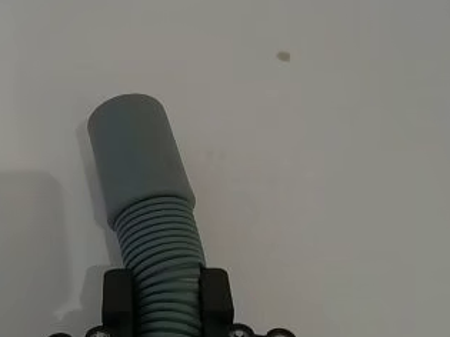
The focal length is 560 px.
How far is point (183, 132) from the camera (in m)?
0.200
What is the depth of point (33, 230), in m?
0.179
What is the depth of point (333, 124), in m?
0.200
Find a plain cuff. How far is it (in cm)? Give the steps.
Location: (135, 156)
Endpoints: (94, 165), (175, 146)
Size in pixels = sqrt((175 - 94)^2 + (165 - 146)^2) = 83 px
Real size: about 2.7 cm
Depth = focal length * real size / size in pixels = 560 * 2.7 / 83 = 18.2 cm
